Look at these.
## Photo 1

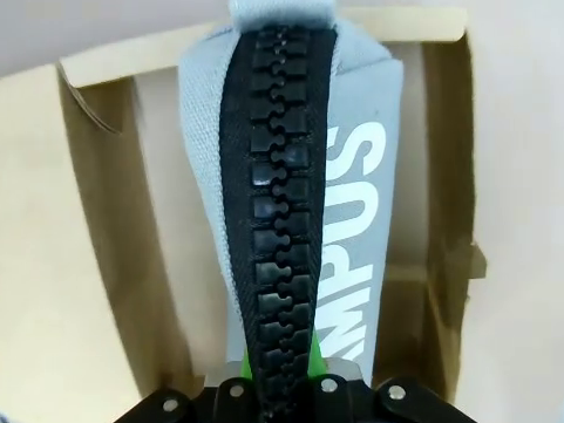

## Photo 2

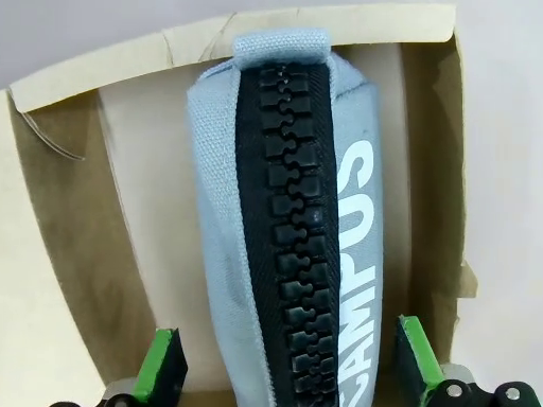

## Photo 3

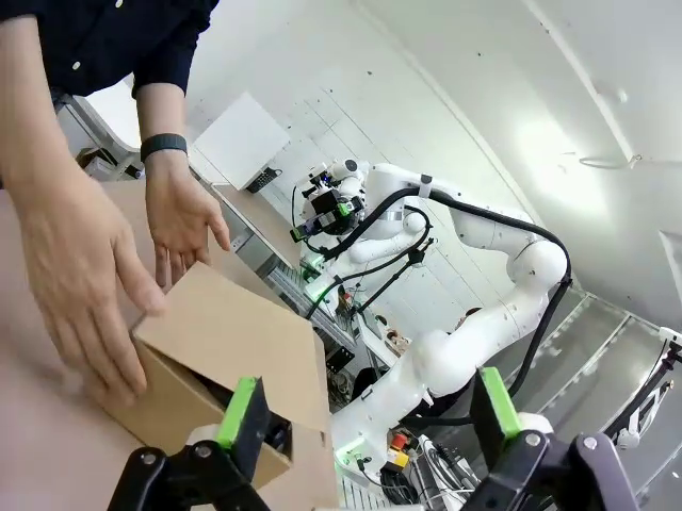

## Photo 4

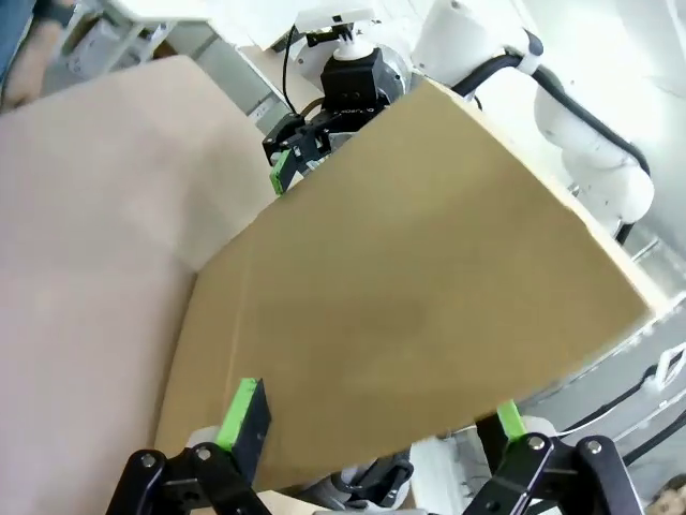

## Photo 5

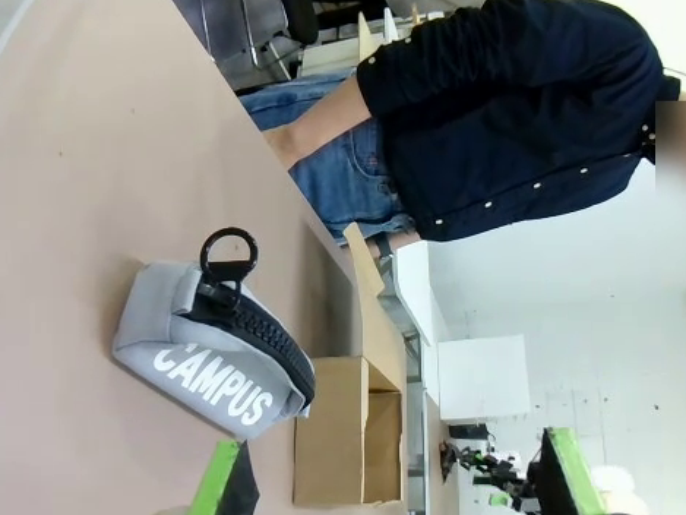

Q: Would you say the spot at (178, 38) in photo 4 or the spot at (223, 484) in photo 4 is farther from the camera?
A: the spot at (178, 38) in photo 4
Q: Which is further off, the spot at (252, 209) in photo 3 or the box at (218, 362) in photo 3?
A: the spot at (252, 209) in photo 3
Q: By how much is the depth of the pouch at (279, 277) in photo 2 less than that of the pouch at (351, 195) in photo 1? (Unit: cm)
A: 3.4 centimeters
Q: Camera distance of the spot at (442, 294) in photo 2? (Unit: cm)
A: approximately 18.5 centimeters
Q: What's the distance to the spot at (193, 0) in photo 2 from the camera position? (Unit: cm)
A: approximately 19.5 centimeters
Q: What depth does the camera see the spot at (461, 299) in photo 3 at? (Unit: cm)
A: approximately 368.5 centimeters
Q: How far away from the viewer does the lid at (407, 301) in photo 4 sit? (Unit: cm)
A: approximately 13.2 centimeters
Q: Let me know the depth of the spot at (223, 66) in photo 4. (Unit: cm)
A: approximately 246.6 centimeters
